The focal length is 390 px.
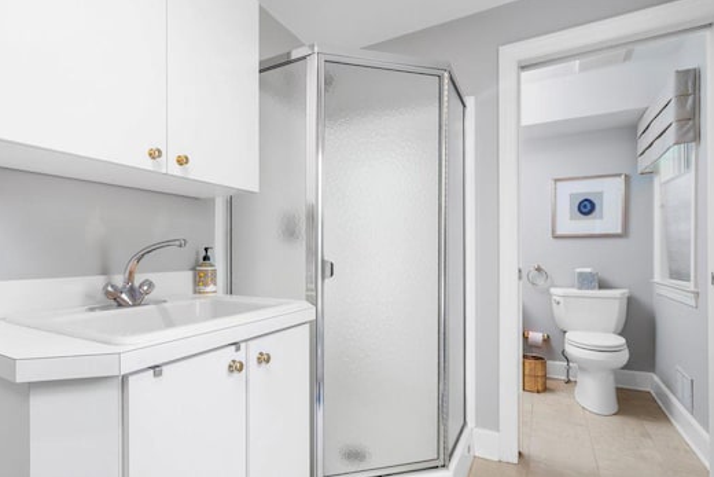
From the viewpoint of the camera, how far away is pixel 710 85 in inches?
71.3

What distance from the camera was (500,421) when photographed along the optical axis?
83.2 inches

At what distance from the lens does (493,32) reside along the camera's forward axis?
226 centimetres

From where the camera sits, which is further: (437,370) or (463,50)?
(463,50)

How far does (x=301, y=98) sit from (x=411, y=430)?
1494mm

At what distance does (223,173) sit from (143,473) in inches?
36.6

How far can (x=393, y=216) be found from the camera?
5.66ft

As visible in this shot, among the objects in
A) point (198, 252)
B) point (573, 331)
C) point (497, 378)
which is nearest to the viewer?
point (198, 252)

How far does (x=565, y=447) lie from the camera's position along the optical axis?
7.51 ft

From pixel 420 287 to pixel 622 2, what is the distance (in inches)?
64.3

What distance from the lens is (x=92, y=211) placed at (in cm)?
126

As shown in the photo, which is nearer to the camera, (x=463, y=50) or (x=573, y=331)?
(x=463, y=50)

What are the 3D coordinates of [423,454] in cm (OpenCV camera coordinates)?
(28, 94, 169)

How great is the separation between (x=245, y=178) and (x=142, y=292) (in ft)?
1.78

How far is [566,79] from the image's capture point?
3455 mm

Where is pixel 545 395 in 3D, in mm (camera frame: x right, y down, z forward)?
(1469, 1235, 3157)

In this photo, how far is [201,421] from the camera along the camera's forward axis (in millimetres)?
885

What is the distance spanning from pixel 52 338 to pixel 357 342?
3.64 ft

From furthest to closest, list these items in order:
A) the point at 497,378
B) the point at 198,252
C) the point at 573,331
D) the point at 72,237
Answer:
the point at 573,331
the point at 497,378
the point at 198,252
the point at 72,237

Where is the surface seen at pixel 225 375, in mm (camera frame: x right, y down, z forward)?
(-337, 352, 967)

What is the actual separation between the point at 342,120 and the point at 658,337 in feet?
10.4

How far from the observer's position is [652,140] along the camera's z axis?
301 cm
